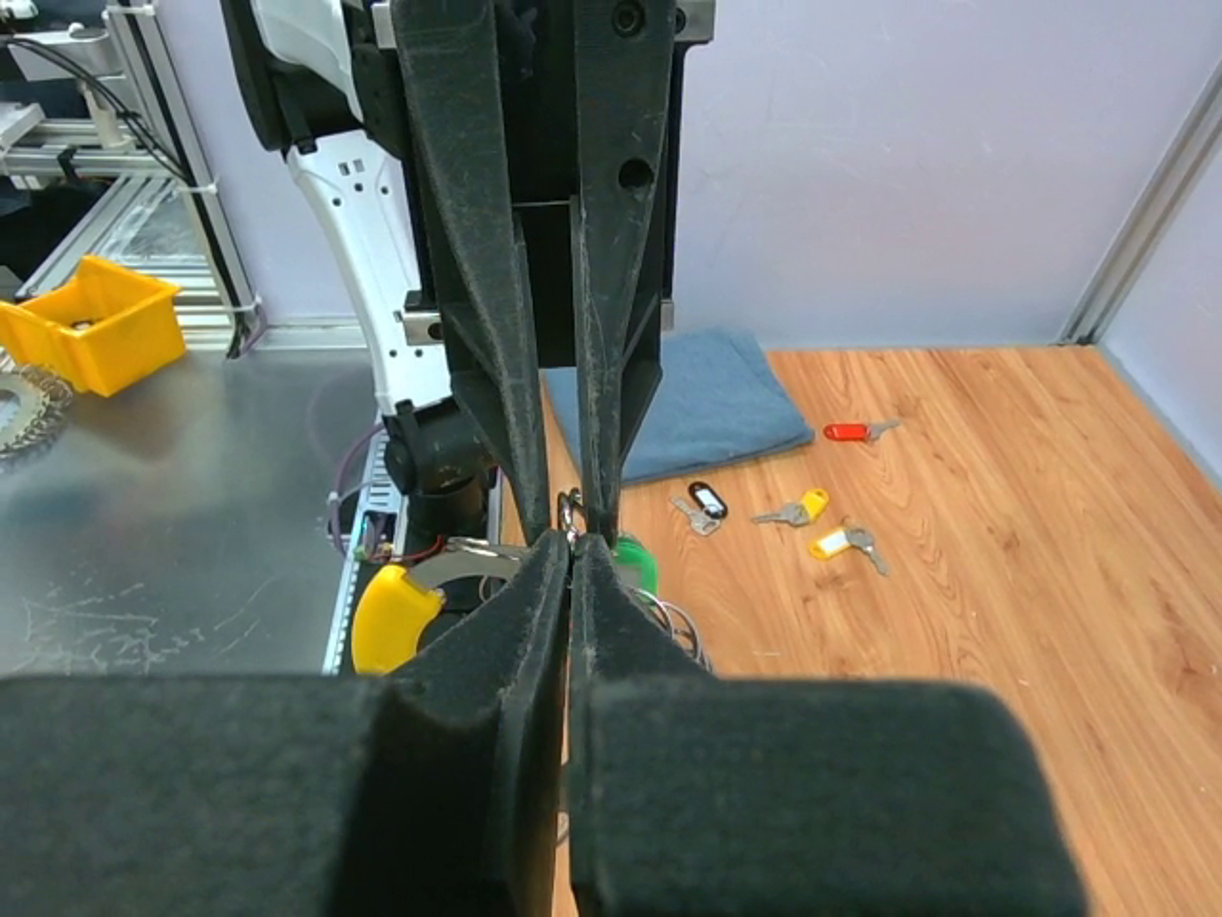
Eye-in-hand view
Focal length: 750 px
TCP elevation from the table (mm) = 403
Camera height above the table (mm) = 523
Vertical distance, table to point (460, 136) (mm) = 456
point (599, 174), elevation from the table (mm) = 450
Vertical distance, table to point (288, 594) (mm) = 0
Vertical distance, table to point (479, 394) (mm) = 389
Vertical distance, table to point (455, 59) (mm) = 469
